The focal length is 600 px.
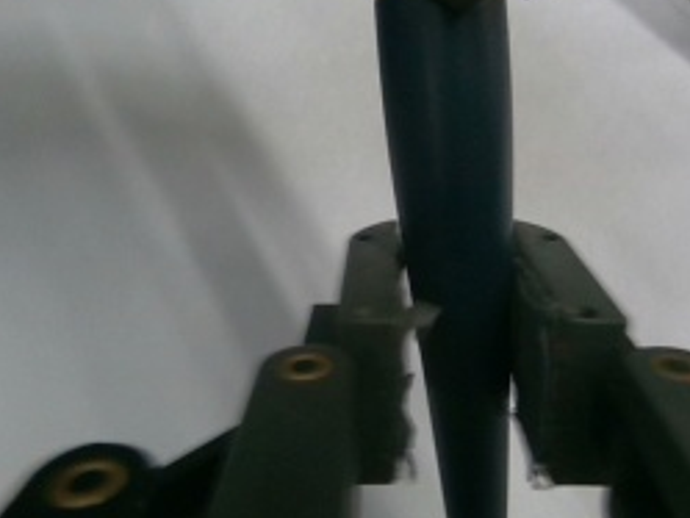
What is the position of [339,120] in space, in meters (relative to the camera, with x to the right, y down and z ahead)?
(-0.002, -0.051, 0.221)

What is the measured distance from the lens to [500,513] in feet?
0.293

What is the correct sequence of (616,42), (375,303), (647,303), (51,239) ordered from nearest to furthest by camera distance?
1. (375,303)
2. (647,303)
3. (51,239)
4. (616,42)

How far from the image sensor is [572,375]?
7.2 centimetres

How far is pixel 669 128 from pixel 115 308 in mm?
198

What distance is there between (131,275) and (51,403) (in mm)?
43

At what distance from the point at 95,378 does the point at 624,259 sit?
0.539 feet

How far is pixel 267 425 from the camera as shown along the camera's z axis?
62 mm

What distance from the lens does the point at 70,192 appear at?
214 millimetres

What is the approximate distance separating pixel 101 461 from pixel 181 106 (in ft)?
0.613

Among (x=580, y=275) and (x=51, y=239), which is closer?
(x=580, y=275)

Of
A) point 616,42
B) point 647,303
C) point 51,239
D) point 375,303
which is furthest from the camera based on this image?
point 616,42

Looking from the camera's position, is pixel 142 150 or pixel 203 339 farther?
pixel 142 150

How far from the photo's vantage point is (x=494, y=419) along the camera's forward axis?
0.085 meters

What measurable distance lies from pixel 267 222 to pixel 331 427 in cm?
14.6

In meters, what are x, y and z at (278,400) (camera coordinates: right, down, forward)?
(-0.007, 0.015, 0.065)

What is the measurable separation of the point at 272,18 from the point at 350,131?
70mm

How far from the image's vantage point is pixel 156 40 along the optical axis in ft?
0.812

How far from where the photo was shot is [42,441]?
0.173 m

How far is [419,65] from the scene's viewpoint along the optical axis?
77mm

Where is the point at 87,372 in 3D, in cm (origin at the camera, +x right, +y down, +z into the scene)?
(-7.4, 3.3, 18.2)

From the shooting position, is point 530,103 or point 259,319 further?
point 530,103

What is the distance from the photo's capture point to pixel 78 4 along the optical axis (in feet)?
0.854
